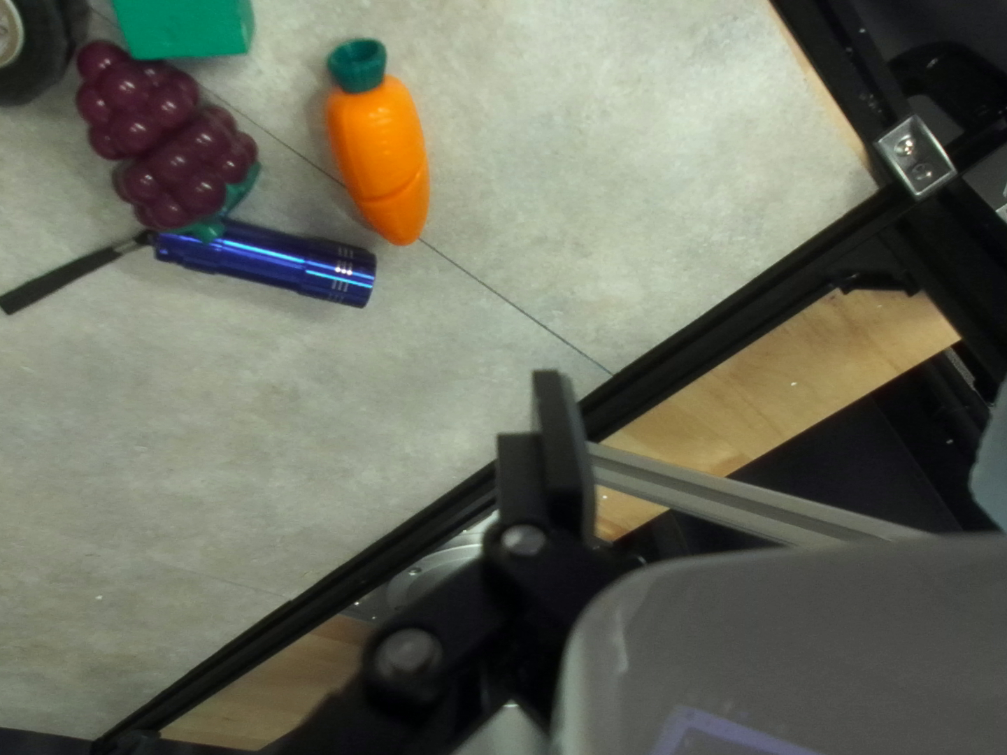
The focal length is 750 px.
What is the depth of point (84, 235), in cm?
31.3
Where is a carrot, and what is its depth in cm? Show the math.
Location: (375, 129)
Endpoints: (352, 41), (403, 245)
Size in the image = sqrt((403 - 352)^2 + (245 - 41)^2) = 210 px
Actual size ≈ 7.9 cm
Depth = focal length * actual size / size in the image = 750 * 7.9 / 210 = 28.2 cm
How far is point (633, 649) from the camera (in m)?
0.073
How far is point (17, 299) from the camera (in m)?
0.328
